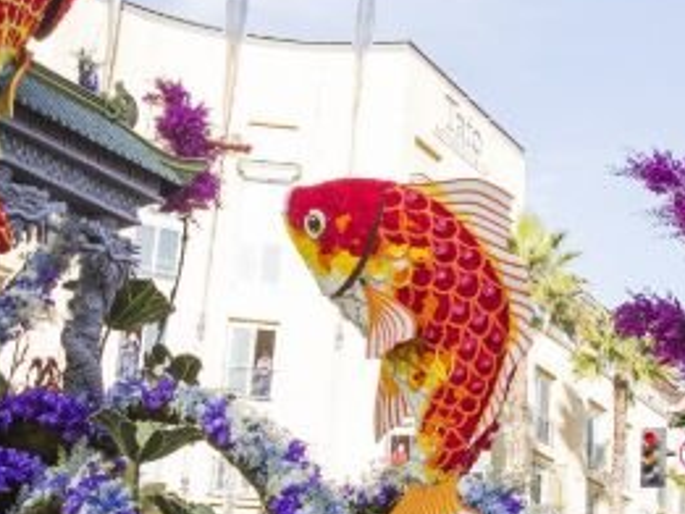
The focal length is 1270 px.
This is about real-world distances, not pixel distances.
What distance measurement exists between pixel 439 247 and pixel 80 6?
82.1ft

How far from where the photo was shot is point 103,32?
31.9 metres

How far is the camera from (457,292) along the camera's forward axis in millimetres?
8798

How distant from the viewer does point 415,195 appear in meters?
9.25

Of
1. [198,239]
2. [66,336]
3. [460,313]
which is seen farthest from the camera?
[198,239]

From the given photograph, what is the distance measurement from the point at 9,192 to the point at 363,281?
10.1 feet

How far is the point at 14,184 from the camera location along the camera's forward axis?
10419 mm

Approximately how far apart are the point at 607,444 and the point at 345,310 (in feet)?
110

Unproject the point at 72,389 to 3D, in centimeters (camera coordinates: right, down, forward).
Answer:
(-214, 107, 1044)

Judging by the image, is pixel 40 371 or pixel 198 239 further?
pixel 198 239

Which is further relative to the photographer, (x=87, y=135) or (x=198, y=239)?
(x=198, y=239)

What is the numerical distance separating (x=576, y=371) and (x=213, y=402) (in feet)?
94.3

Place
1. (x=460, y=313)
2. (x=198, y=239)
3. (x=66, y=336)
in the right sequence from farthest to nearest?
(x=198, y=239) > (x=66, y=336) > (x=460, y=313)

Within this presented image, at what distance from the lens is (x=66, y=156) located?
428 inches

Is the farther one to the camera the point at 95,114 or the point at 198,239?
the point at 198,239

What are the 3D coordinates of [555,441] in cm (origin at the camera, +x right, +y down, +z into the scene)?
(642, 559, 3765)

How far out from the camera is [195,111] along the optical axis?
14.1 m

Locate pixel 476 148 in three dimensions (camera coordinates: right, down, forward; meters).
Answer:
(3.85, -3.10, 36.26)

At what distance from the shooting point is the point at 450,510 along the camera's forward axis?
7.96m

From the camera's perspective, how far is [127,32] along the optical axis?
32803 millimetres

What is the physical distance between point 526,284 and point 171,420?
9.08 feet

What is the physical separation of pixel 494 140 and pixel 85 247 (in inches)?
1083

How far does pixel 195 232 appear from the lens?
31844 millimetres
